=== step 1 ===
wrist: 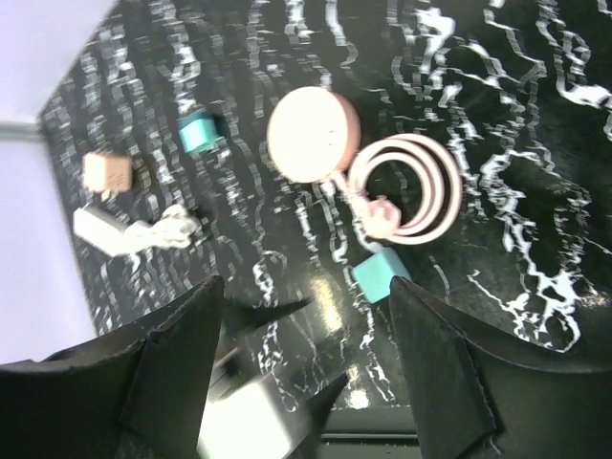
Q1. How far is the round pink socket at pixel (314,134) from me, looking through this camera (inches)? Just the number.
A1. 16

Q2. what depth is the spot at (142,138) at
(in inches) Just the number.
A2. 25

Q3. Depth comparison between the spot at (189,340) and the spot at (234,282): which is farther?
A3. spot at (234,282)

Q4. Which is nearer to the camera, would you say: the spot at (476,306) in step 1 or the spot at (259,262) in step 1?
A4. spot at (476,306) in step 1

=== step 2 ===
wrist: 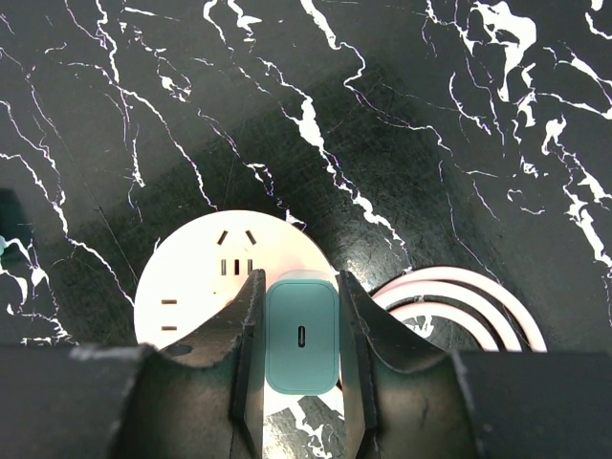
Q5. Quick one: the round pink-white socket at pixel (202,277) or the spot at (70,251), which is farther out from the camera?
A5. spot at (70,251)

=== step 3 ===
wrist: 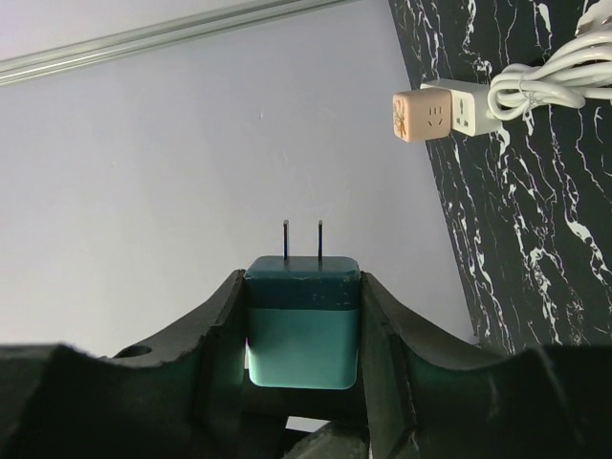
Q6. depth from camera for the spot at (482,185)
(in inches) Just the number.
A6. 19

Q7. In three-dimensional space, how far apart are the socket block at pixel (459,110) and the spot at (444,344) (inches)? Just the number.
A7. 17

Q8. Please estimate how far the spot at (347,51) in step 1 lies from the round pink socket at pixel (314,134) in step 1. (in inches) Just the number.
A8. 4

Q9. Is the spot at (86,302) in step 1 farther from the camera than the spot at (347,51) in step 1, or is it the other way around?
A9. spot at (86,302) in step 1

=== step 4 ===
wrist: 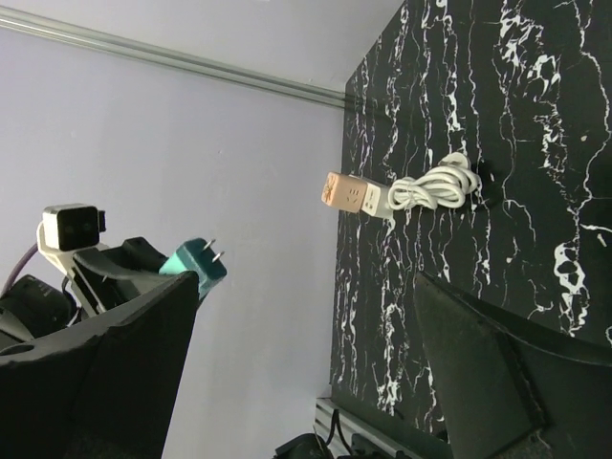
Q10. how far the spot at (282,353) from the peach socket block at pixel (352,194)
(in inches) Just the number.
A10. 16

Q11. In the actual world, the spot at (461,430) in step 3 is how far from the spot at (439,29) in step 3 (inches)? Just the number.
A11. 22

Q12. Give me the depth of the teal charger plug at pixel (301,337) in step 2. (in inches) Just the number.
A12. 5

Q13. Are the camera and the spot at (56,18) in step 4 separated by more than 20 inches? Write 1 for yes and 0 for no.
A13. 1

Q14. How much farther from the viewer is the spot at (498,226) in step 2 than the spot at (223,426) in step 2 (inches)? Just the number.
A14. 6

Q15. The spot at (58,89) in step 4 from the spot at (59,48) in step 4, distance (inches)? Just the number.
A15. 4

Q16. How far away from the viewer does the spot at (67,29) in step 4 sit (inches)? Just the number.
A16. 31

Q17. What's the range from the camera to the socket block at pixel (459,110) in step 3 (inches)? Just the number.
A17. 17

